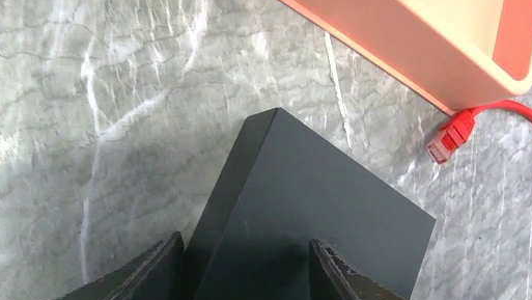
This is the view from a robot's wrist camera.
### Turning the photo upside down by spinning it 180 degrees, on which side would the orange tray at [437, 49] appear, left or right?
Left

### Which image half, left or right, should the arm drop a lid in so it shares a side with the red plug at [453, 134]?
Right

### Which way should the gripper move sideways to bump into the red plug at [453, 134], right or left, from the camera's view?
Right

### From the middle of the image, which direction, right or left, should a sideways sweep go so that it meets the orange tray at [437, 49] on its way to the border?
Right

